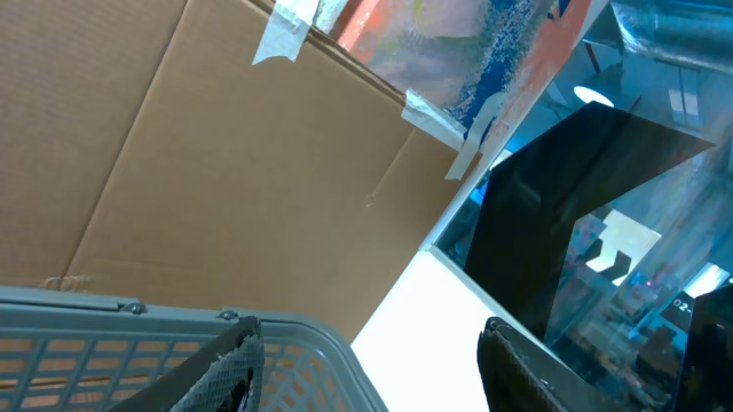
the grey basket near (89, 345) side relative to gripper (left/right): Left
the grey basket approach depth from fingertips: 7.4 in
wrist image vertical delta from the tool axis to the grey basket: Down by 8.0 in
